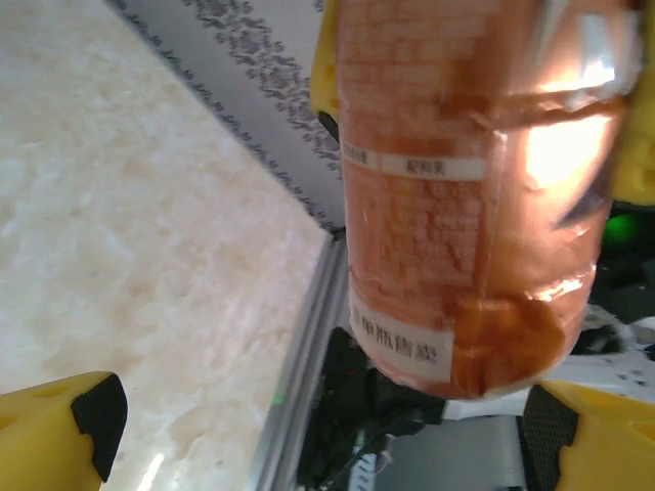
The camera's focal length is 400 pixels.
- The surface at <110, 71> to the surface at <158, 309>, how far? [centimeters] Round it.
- 27 cm
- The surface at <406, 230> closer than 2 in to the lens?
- No
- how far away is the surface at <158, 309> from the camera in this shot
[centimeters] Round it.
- 36 cm
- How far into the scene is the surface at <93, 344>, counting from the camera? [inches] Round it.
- 12 in
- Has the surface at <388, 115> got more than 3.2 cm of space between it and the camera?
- Yes
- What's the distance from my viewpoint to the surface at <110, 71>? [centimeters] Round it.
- 43 cm
